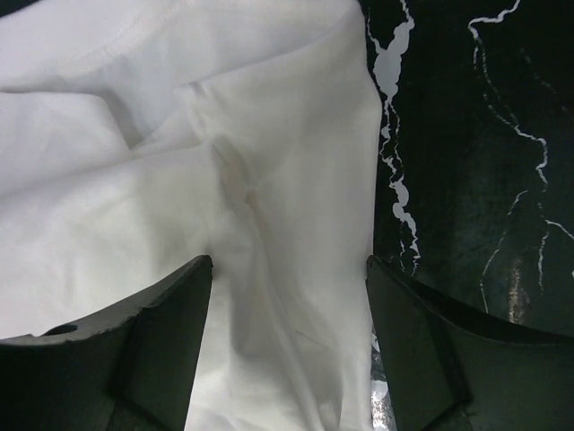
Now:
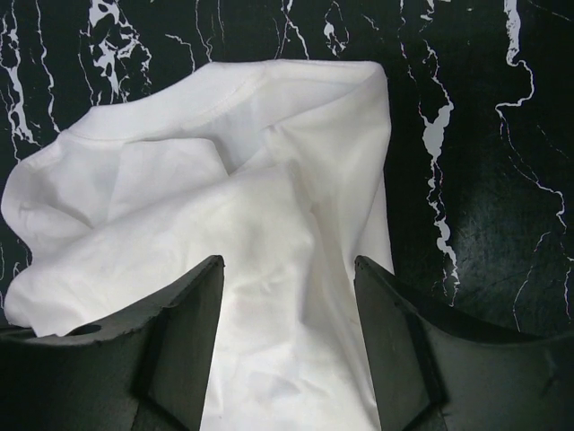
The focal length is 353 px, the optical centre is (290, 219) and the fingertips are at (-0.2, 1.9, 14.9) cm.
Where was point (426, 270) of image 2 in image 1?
[380, 243]
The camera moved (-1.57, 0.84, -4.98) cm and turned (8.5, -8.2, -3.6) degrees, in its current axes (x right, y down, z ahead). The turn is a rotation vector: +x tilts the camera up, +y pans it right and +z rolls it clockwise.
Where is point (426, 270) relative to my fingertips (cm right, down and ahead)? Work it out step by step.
Same point in image 1: (380, 243)
Lens distortion: small
With the camera's turn undone = (380, 243) rotated by (-8.5, 8.2, 3.6) degrees = (436, 307)
Shift in y = 307 − 270 = 37 px
Pixels from centre = 307 − 219 = 88 px
Depth = (focal length × move down − pixels from centre × move ahead) ÷ shift = (353 × 0.84 − 88 × (-4.98)) ÷ 37 = (296.52 − (-438.24)) ÷ 37 = 734.76 ÷ 37 = 19.9 cm
Right of the camera = (x − centre x) × depth ÷ focal length = (426 − 290) × 19.9 ÷ 353 = 7.7 cm
Down from the camera = (y − centre y) × depth ÷ focal length = (270 − 219) × 19.9 ÷ 353 = 2.9 cm
Offset = (right, down, depth) − fingertips = (7.7, 2.9, 19.9) − (-0.2, 1.9, 14.9) = (7.9, 1.0, 5.0) cm
Between the fingers? no
